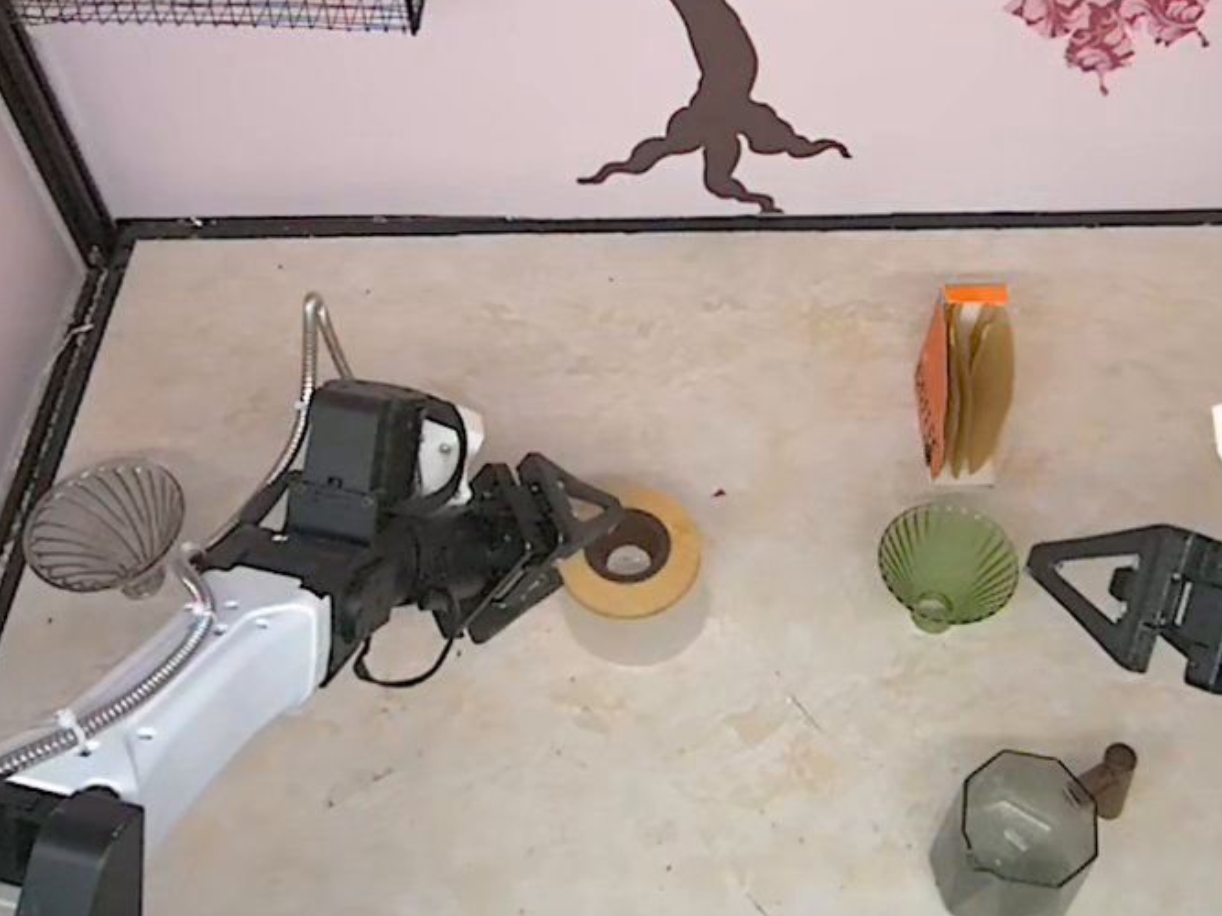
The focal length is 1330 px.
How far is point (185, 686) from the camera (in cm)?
53.6
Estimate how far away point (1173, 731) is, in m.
0.93
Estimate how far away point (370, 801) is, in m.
0.89
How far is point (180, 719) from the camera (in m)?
0.52
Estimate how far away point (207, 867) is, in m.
0.87
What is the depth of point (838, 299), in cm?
118.1
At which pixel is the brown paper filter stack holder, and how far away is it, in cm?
(968, 347), 104.5 cm
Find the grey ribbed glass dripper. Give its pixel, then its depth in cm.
(96, 530), 96.8 cm
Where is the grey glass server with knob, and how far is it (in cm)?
(1017, 841), 92.0 cm
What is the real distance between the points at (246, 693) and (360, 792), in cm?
35.9
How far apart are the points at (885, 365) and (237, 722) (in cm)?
68.9
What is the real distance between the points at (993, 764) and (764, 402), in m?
0.39
